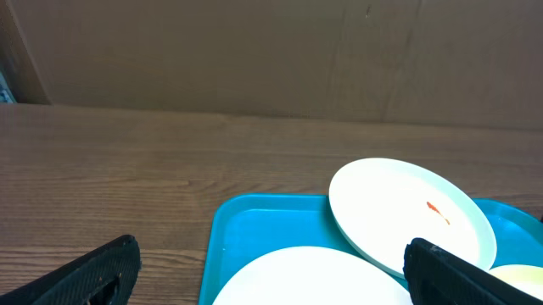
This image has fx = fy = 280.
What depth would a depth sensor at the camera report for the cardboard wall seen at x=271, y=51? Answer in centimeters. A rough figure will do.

55

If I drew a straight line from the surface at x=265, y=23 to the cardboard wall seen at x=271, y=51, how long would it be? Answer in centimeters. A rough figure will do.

5

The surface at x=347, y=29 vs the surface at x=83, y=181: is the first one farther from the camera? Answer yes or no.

Yes

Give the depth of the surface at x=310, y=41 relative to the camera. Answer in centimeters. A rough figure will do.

54

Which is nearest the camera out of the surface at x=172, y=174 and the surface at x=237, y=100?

surface at x=172, y=174

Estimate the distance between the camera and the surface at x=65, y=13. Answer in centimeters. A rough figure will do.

52

